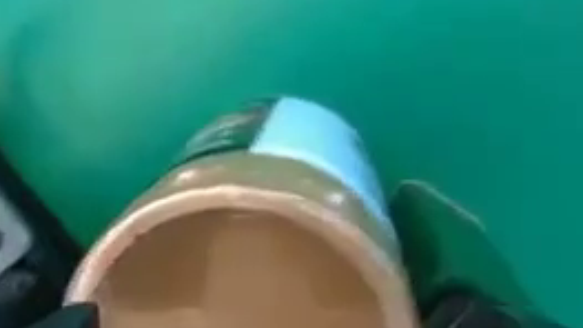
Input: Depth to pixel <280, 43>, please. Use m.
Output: About 0.217 m.
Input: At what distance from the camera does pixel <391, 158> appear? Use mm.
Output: Somewhere near 223 mm.
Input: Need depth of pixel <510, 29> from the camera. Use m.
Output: Estimated at 0.214 m.
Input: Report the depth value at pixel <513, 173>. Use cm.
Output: It's 22.3 cm away.
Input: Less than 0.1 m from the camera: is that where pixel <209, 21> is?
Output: No
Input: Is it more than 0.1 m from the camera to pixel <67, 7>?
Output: Yes
